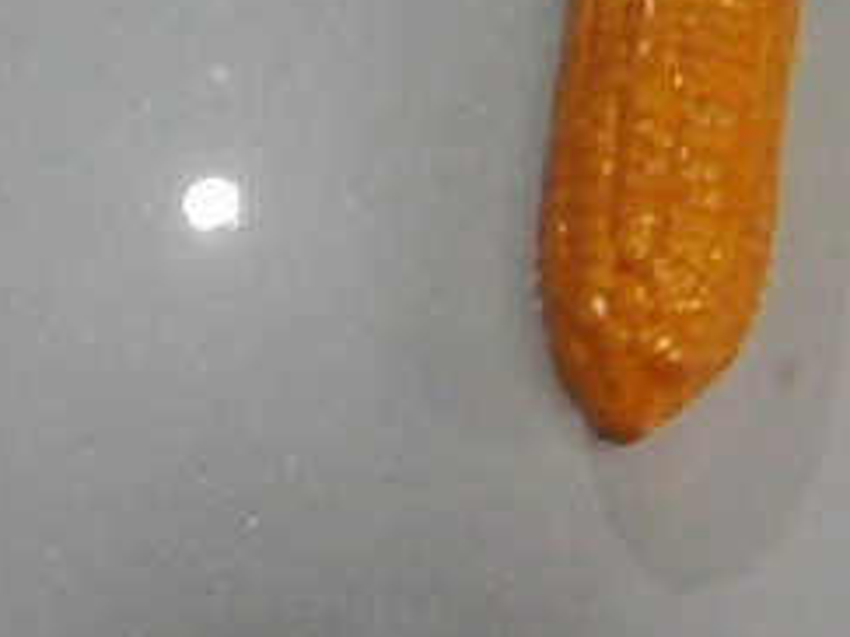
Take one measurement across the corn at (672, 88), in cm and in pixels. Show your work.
True size ≈ 3.7 cm
Edge pixels: (562, 76), (784, 101)
Apparent size = sqrt((784 - 562)^2 + (101 - 76)^2) = 223 px
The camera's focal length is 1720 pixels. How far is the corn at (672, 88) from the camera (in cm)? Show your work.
Distance = focal length * true size / apparent size = 1720 * 3.7 / 223 = 28.5 cm
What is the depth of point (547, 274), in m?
0.28
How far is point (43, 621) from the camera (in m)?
0.28
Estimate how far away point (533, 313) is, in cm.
30.6
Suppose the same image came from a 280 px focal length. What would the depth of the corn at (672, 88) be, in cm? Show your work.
Distance = focal length * true size / apparent size = 280 * 3.7 / 223 = 4.6 cm
